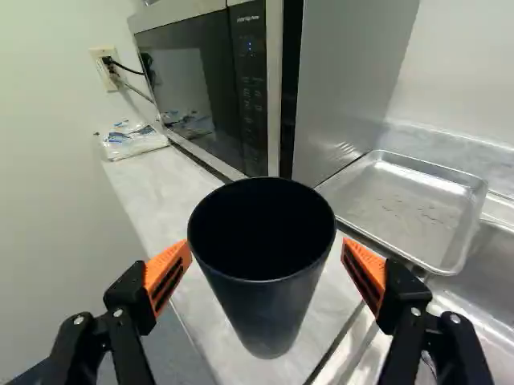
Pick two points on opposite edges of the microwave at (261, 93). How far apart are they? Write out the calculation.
Real span ≈ 59.8 cm
Opposite edges: (152, 93), (391, 93)
Span in the image = 391 - 152 = 239 px
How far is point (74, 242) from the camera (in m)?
0.692
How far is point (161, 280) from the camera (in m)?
0.129
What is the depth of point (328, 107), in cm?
28.4
